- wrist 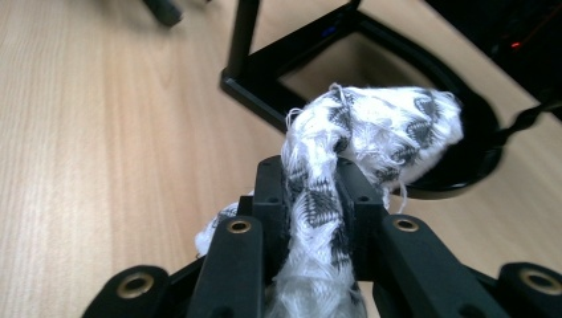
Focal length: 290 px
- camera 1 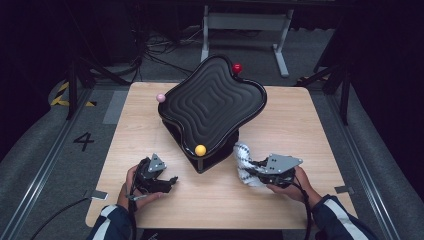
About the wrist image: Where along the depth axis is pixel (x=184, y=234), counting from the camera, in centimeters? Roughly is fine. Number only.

16

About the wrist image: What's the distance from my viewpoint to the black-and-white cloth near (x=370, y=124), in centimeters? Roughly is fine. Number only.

10

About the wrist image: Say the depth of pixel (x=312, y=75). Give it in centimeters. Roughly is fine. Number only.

29

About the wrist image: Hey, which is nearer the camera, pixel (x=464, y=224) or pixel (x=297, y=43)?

pixel (x=464, y=224)

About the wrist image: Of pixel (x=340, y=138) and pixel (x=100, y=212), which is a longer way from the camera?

pixel (x=100, y=212)

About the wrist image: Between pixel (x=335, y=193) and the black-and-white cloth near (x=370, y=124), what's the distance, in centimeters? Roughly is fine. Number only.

3

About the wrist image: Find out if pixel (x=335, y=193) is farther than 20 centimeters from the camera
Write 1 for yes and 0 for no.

0

